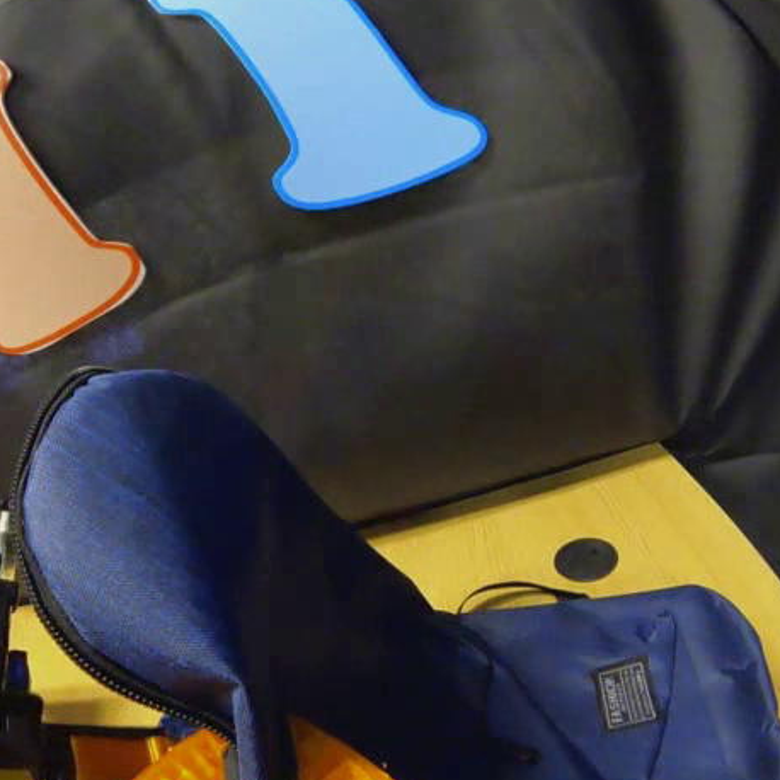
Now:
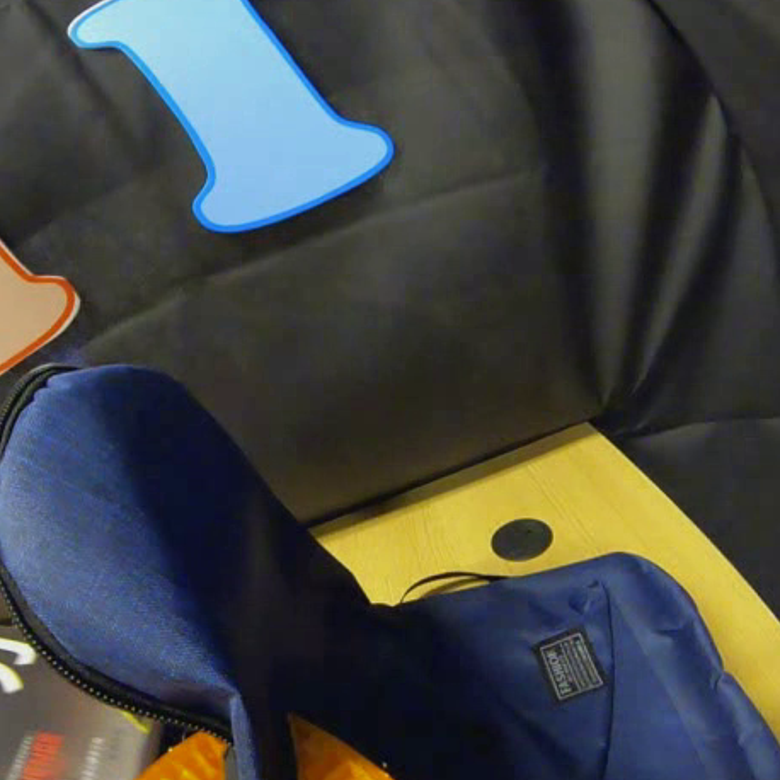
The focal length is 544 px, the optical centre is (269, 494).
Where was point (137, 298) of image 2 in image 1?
[206, 272]
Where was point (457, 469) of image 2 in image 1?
[525, 479]
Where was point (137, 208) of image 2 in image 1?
[213, 178]
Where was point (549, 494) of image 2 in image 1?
[616, 514]
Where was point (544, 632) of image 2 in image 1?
[604, 658]
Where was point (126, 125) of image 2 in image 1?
[207, 93]
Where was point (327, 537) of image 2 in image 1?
[380, 539]
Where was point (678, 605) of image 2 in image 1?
[746, 645]
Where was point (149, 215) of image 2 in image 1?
[225, 186]
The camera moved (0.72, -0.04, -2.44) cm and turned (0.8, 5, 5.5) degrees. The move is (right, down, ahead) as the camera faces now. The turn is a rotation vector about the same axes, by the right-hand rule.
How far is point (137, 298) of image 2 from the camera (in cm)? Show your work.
Match in image 1: (206, 272)
Lens distortion: too large to triangulate
Depth ≈ 39.6 cm
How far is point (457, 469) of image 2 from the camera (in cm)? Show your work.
Match in image 1: (525, 479)
Lens distortion: too large to triangulate
Depth ≈ 53.1 cm
